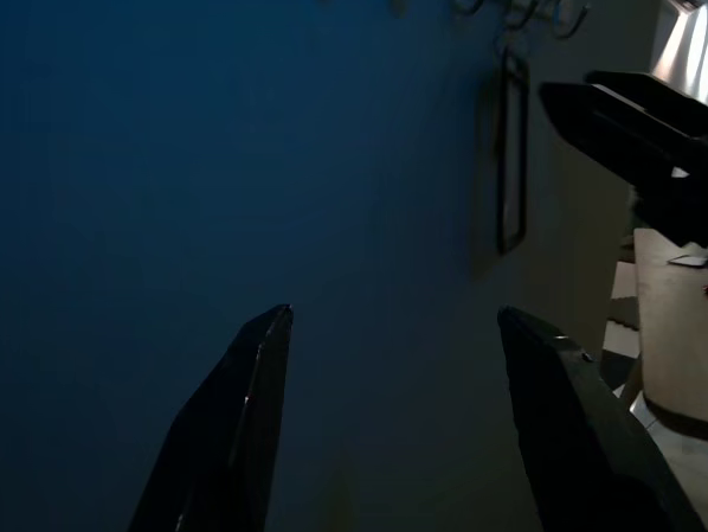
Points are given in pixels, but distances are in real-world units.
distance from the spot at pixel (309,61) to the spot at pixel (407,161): 68 mm
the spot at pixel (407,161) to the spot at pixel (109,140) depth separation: 85 mm
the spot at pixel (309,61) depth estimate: 181 mm
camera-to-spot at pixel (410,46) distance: 214 mm
